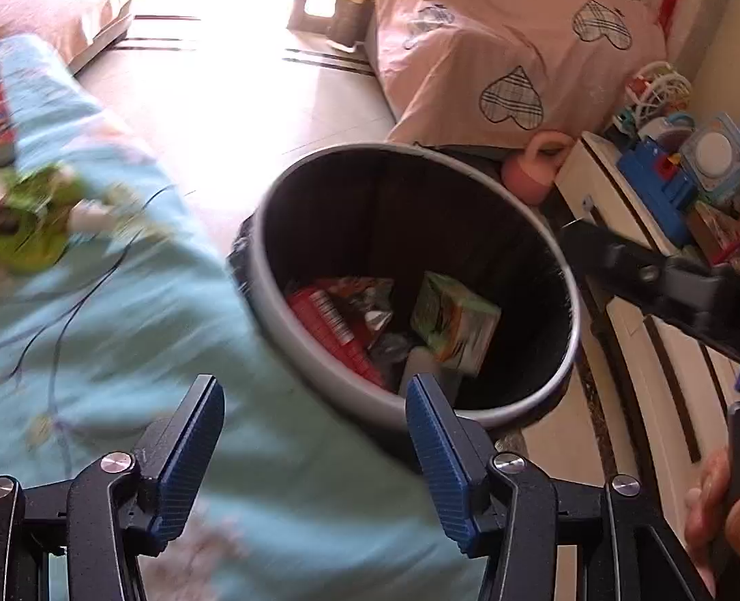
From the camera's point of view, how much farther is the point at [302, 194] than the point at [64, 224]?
About 2.5 inches.
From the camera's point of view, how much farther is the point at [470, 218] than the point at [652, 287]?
About 7.3 inches.
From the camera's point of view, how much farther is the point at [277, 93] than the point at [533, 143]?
About 8.6 inches.
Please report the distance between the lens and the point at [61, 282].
About 7.0 inches.
